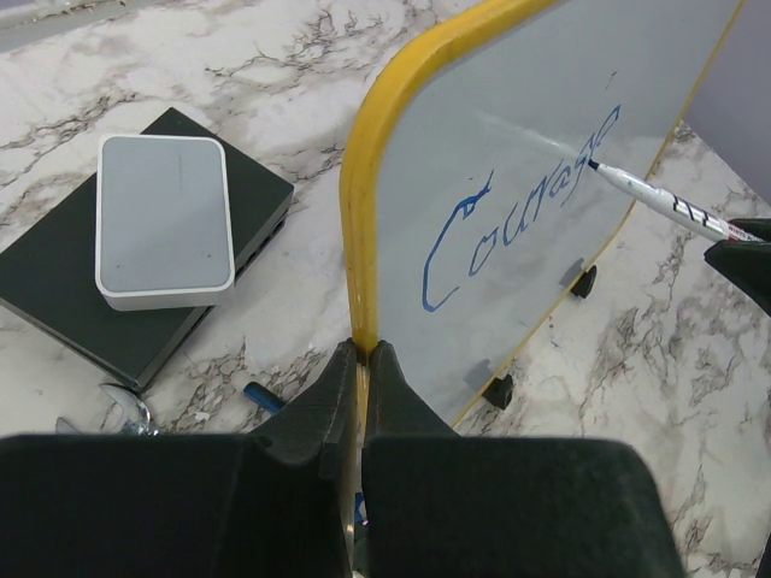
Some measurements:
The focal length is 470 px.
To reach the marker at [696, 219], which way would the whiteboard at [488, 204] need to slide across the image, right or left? right
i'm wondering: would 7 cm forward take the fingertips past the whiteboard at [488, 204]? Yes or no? Yes.
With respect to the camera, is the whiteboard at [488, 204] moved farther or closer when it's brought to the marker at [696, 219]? farther
